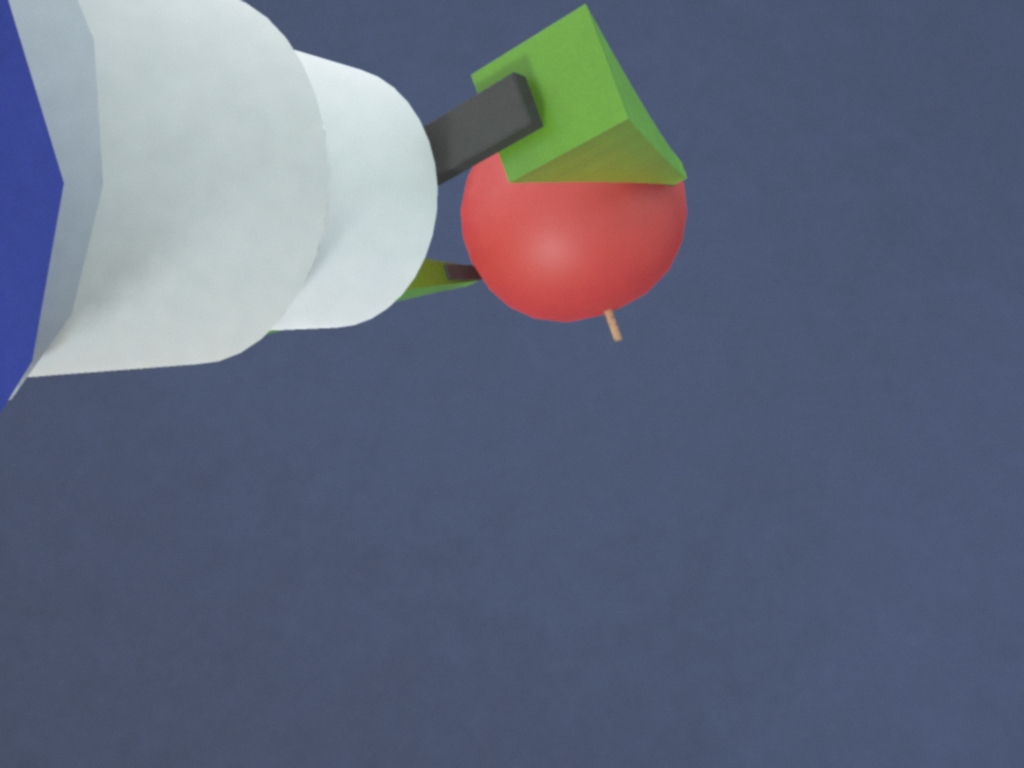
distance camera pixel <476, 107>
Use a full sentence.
The picture puts pixel <476, 107> at a depth of 21.2 centimetres.
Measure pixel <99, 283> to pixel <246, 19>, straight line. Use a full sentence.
From pixel <99, 283> to pixel <246, 19> it is 5.6 centimetres.
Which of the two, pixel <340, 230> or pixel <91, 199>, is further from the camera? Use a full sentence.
Of pixel <340, 230> and pixel <91, 199>, the one farther from the camera is pixel <340, 230>.
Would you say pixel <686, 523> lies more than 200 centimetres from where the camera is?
No
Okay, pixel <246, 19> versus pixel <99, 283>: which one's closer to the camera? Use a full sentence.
For pixel <246, 19> versus pixel <99, 283>, closer to the camera is pixel <99, 283>.
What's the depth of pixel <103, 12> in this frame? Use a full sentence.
Measured from the camera, pixel <103, 12> is 14.0 centimetres away.
